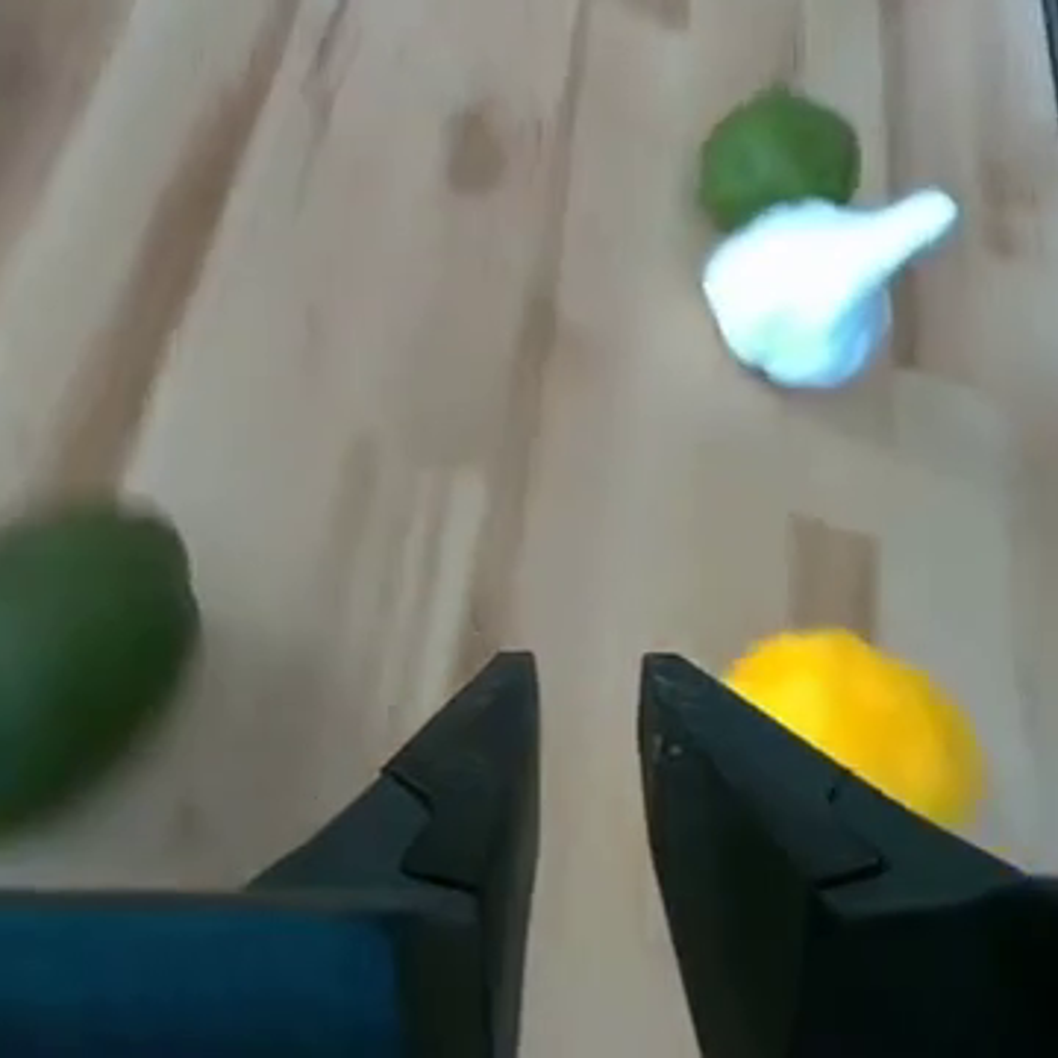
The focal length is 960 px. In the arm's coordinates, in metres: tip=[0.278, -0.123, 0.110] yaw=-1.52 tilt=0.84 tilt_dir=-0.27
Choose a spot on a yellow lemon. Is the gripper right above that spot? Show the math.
Yellow lemon: pixel (856, 730)
Where the gripper would land: (377, 840)
Gap right in the picture ≈ 0.102 m
Gap up in the picture ≈ 0.024 m
Picture right, in the arm's axes = (cos(yaw), sin(yaw)) = (cos(-1.52), sin(-1.52)) = (0.051, -0.999)
Picture up, in the arm's axes = (-sin(yaw), cos(yaw)) = (0.999, 0.051)
Move = gap right × picture right + gap up × picture up = 0.102 × (0.051, -0.999) + 0.024 × (0.999, 0.051) = (0.029, -0.101) m
Goal = tip + move = (0.278, -0.123) + (0.029, -0.101) = (0.307, -0.224) m
Distance to move = √(0.029² + (-0.101)²) = 0.105 m
Lined up (within 0.02 m)? 0.105 ≥ 0.02, so no
